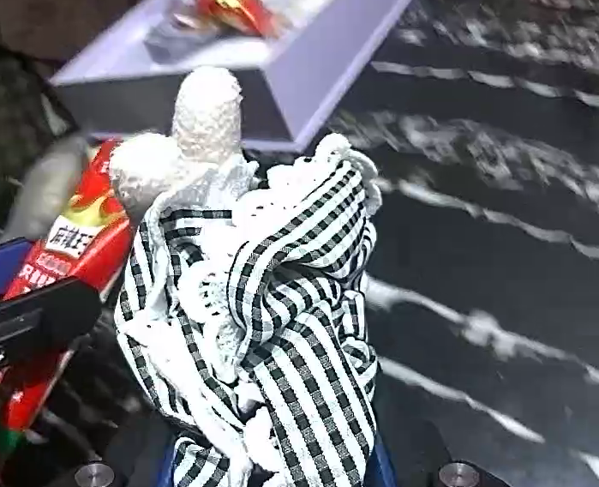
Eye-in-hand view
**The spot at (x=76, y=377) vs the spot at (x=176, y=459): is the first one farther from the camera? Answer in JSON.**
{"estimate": true}

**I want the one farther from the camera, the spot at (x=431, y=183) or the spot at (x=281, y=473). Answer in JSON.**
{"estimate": "spot at (x=431, y=183)"}

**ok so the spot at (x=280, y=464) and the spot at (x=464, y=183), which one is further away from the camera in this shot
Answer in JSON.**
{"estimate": "spot at (x=464, y=183)"}

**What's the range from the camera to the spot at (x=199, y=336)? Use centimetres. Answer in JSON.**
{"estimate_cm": 9.2}

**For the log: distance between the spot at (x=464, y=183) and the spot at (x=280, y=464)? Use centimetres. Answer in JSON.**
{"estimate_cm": 18.7}

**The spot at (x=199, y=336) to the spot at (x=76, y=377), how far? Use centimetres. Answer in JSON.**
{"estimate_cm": 18.1}

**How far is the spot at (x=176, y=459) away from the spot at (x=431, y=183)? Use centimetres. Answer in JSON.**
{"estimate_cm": 19.3}

